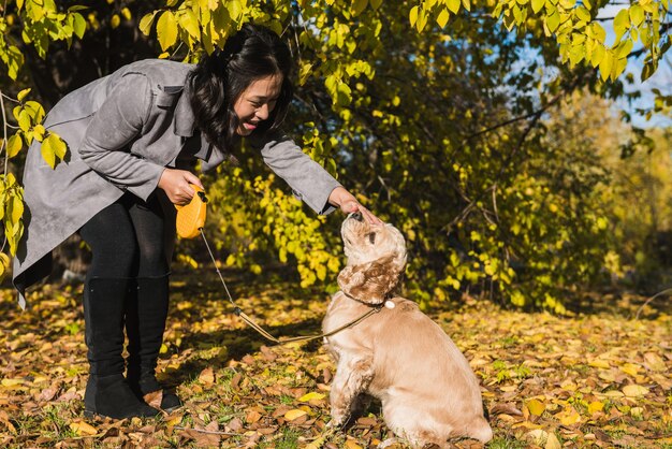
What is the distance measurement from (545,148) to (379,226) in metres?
5.76

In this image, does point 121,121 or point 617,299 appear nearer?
point 121,121

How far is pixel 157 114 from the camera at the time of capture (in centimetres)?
315

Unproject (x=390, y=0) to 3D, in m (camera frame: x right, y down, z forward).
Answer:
(0.55, -2.28, 6.61)

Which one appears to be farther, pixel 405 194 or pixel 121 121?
pixel 405 194

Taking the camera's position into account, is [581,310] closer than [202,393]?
No

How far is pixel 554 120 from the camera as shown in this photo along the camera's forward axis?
13.8 meters

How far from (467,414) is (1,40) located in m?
3.25

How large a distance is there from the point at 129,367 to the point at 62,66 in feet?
17.6

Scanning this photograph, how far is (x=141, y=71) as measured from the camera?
320 centimetres

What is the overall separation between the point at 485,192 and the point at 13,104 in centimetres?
608

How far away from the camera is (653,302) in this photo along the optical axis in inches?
388

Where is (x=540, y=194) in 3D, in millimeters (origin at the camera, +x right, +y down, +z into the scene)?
(2363, -341, 7512)

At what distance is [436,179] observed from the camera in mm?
7574

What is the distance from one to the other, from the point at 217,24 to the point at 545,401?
2.86 metres

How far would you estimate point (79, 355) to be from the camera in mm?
5207

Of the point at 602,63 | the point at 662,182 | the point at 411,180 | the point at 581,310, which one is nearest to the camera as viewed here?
the point at 602,63

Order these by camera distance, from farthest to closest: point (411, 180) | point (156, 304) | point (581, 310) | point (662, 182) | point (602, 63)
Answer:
point (662, 182) → point (581, 310) → point (411, 180) → point (156, 304) → point (602, 63)

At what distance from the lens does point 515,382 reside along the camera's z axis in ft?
14.3

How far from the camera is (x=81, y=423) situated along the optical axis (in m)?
3.31

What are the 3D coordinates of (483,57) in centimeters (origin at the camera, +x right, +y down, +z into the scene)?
(177, -200, 778)

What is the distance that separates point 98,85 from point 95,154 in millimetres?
452

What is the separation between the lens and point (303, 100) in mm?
6609
